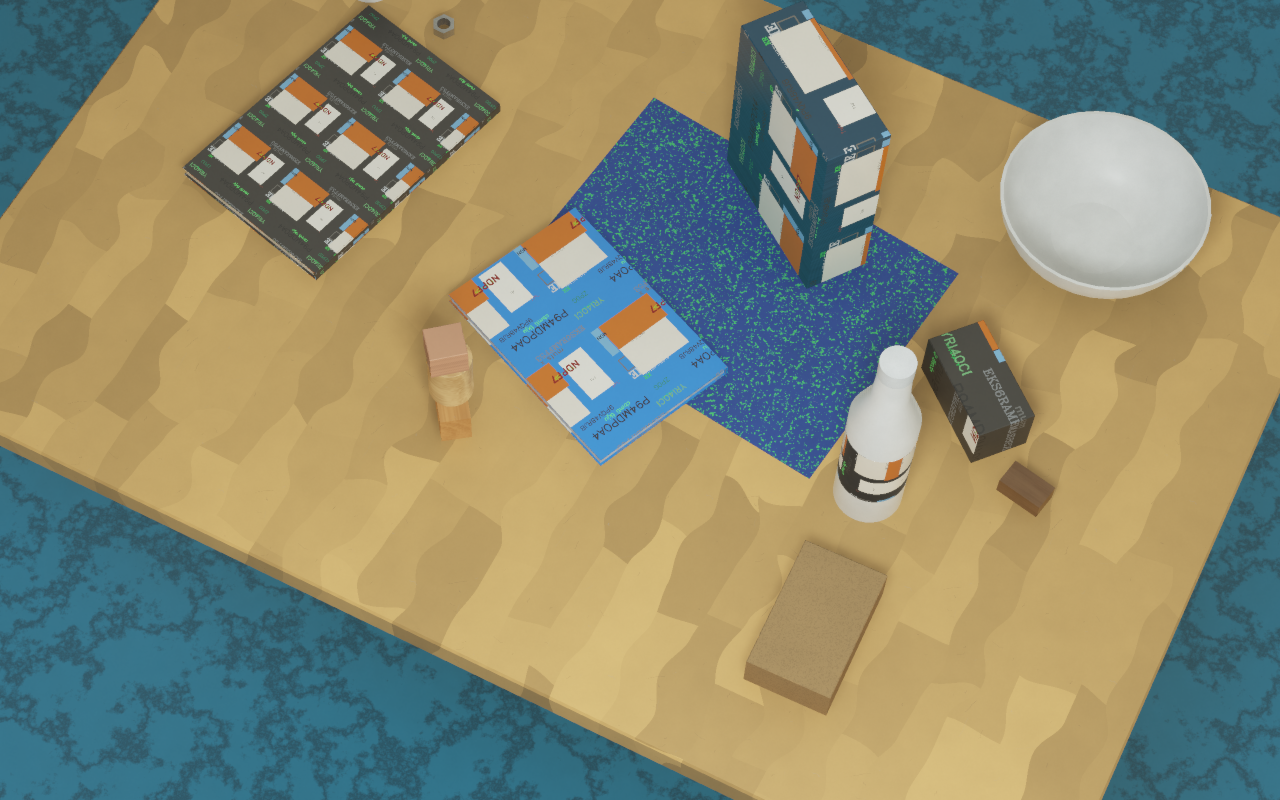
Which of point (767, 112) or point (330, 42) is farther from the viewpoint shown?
point (330, 42)

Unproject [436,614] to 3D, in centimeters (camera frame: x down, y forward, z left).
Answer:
(18.0, 222.8, 17.0)

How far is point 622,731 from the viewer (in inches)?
85.98

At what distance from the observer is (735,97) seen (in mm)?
2352

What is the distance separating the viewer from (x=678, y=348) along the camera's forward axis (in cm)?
234.0

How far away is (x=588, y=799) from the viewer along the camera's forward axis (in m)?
3.017

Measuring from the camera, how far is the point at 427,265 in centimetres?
238.7

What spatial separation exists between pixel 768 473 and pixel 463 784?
871 millimetres

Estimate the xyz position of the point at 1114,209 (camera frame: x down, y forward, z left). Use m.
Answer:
(-0.174, 2.431, -0.434)

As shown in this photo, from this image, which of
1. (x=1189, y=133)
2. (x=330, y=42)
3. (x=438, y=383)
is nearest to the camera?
(x=438, y=383)

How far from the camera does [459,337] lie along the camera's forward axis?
2217 mm

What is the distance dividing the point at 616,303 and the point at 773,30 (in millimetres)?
283

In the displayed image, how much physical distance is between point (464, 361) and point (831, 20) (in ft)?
4.769

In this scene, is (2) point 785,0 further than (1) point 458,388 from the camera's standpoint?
Yes

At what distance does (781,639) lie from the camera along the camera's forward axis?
2.183 metres

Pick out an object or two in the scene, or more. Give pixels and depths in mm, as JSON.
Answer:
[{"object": "bowl", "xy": [1104, 204], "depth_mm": 2433}, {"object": "book", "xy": [588, 335], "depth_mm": 2344}]

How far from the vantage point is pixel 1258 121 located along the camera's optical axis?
11.416 feet

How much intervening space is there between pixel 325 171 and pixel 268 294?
0.431ft
